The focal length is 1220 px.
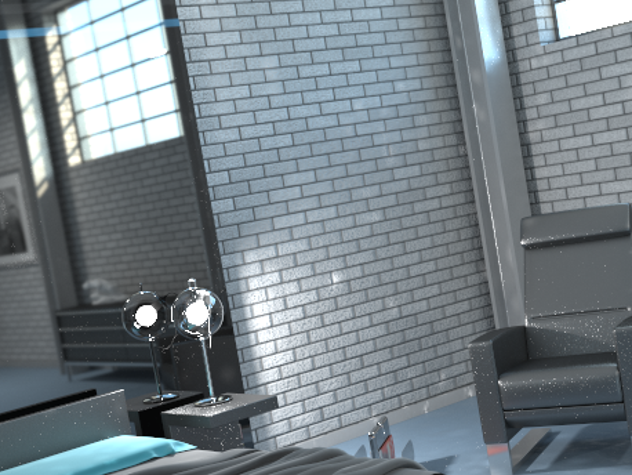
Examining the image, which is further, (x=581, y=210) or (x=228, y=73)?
(x=228, y=73)

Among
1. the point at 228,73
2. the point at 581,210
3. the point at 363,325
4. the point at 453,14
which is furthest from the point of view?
the point at 453,14

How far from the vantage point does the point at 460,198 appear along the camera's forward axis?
24.8ft

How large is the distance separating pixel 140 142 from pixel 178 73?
43 cm

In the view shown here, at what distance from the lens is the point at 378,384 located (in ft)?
23.0

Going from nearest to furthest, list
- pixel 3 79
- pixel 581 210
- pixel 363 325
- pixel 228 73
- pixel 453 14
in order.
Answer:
1. pixel 3 79
2. pixel 581 210
3. pixel 228 73
4. pixel 363 325
5. pixel 453 14

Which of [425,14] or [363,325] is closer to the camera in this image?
[363,325]

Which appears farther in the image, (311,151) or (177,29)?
(311,151)

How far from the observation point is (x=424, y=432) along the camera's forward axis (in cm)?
669

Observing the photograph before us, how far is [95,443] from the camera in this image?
529 cm

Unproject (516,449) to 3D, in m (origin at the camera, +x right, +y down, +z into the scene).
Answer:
(0.95, 1.01, 5.88)

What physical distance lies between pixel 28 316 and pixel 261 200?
1.59 m

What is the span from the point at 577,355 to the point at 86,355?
7.50 ft

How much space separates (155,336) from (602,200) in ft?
9.33

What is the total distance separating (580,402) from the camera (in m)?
5.35

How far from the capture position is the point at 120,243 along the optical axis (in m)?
5.79

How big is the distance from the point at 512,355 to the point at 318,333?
4.38 feet

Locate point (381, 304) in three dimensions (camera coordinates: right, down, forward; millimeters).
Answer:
(374, 386, 7062)

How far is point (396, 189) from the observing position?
23.6ft

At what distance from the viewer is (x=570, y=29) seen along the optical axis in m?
7.42

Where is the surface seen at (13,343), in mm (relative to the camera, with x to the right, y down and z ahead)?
(-1355, 472, 5386)

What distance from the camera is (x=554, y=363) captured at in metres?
5.54

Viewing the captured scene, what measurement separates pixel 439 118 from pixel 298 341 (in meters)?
1.74
